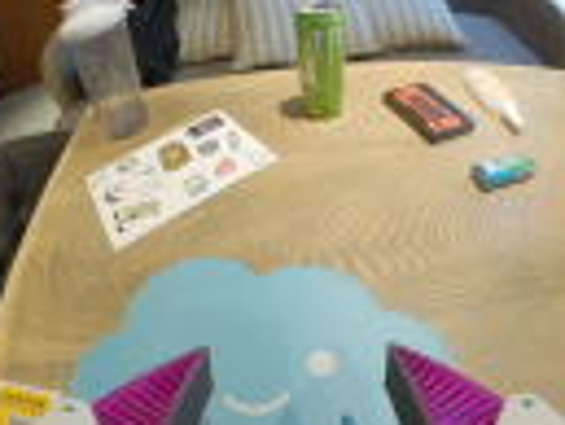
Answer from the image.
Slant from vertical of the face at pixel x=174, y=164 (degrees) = 89 degrees
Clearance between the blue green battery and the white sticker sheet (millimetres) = 231 mm
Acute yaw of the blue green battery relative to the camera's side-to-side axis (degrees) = 8 degrees
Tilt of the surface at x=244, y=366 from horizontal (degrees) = 0 degrees
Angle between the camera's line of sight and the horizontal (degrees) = 47 degrees
